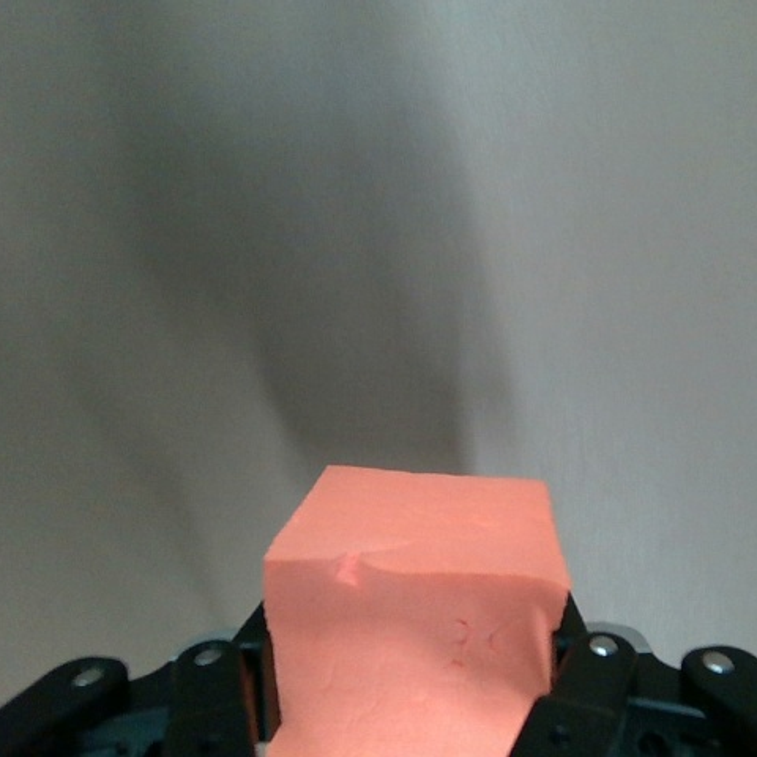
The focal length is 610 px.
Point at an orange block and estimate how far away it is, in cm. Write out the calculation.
Pixel: (417, 587)
Endpoints: (265, 611), (560, 611)
Size in the image = 560 - 265 = 295 px
Physical size ≈ 6.0 cm
Distance = focal length × physical size / size in the image = 610 × 6.0 / 295 = 12.4 cm
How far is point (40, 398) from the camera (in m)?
0.244
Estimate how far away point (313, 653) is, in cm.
12.5
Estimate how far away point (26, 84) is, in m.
0.238
